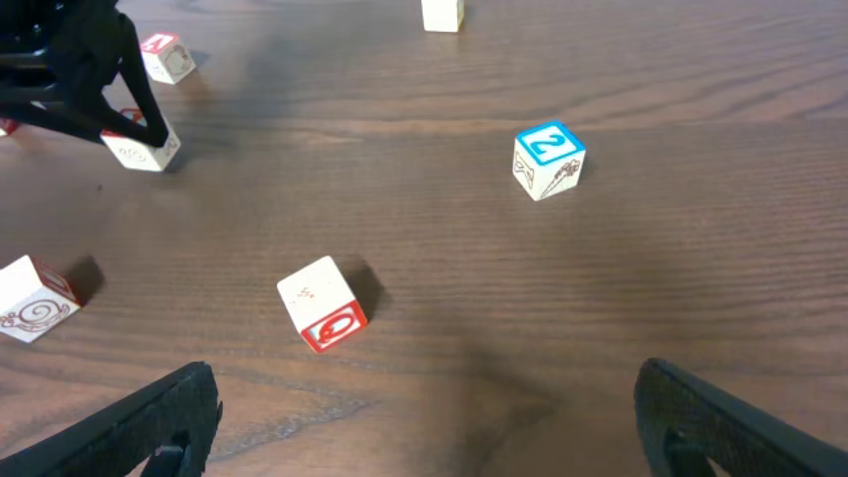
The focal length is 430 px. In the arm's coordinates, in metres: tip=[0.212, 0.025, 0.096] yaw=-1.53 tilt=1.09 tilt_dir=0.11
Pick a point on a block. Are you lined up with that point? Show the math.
Block: at (322, 305)
Where the gripper would land if it went straight down: (453, 474)
Error right in the image ≈ -0.056 m
Error up in the image ≈ 0.068 m
Image right, in the arm's axes = (cos(yaw), sin(yaw)) = (cos(-1.53), sin(-1.53)) = (0.041, -0.999)
Image up, in the arm's axes = (-sin(yaw), cos(yaw)) = (0.999, 0.041)
Move = error right × image right + error up × image up = -0.056 × (0.041, -0.999) + 0.068 × (0.999, 0.041) = (0.066, 0.059) m
New position = tip + move = (0.212, 0.025) + (0.066, 0.059) = (0.278, 0.084) m
Length of the move = √(0.066² + 0.059²) = 0.089 m
Lined up (within 0.02 m)? 0.089 ≥ 0.02, so no
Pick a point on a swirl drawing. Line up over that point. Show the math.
Swirl drawing: at (40, 313)
Where the gripper would land if it went straight down: (453, 474)
Error right in the image ≈ -0.220 m
Error up in the image ≈ 0.077 m
Image right, in the arm's axes = (cos(yaw), sin(yaw)) = (cos(-1.53), sin(-1.53)) = (0.041, -0.999)
Image up, in the arm's axes = (-sin(yaw), cos(yaw)) = (0.999, 0.041)
Move = error right × image right + error up × image up = -0.220 × (0.041, -0.999) + 0.077 × (0.999, 0.041) = (0.068, 0.223) m
New position = tip + move = (0.212, 0.025) + (0.068, 0.223) = (0.280, 0.248) m
Length of the move = √(0.068² + 0.223²) = 0.233 m
Already lined up (within 0.02 m)? 0.233 ≥ 0.02, so no
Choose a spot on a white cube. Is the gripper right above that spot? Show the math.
White cube: at (549, 157)
Where the gripper would land if it went straight down: (453, 474)
Error right in the image ≈ 0.062 m
Error up in the image ≈ 0.150 m
Image right, in the arm's axes = (cos(yaw), sin(yaw)) = (cos(-1.53), sin(-1.53)) = (0.041, -0.999)
Image up, in the arm's axes = (-sin(yaw), cos(yaw)) = (0.999, 0.041)
Move = error right × image right + error up × image up = 0.062 × (0.041, -0.999) + 0.150 × (0.999, 0.041) = (0.152, -0.056) m
New position = tip + move = (0.212, 0.025) + (0.152, -0.056) = (0.364, -0.031) m
Length of the move = √(0.152² + (-0.056)²) = 0.162 m
Lined up (within 0.02 m)? 0.162 ≥ 0.02, so no
